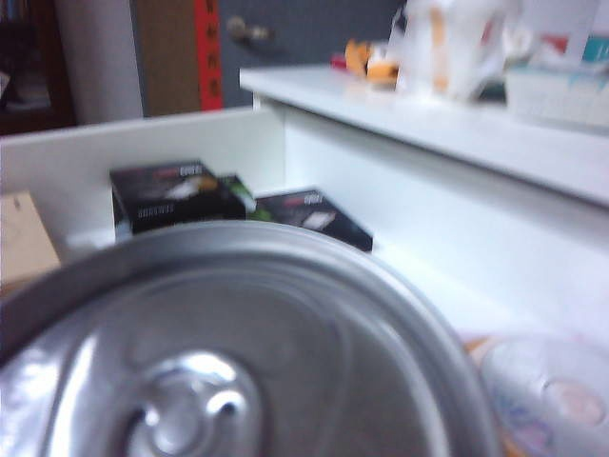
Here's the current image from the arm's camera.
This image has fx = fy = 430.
Looking at this photo, what's the depth of the spot at (256, 34)?
[1] 99.6 inches [2] 429.3 inches [3] 206.8 inches [4] 48.0 inches
[4]

What distance separates the spot at (412, 260) from the camera?
[1] 17.8 inches [2] 10.9 inches
[1]

So how far away from us is the spot at (51, 151) in this picture?
[1] 35.3 inches [2] 17.1 inches [3] 4.0 inches [4] 8.3 inches
[2]

Let me know the depth of the spot at (92, 45).
[1] 71.6 inches [2] 143.1 inches [3] 35.9 inches [4] 17.9 inches
[1]

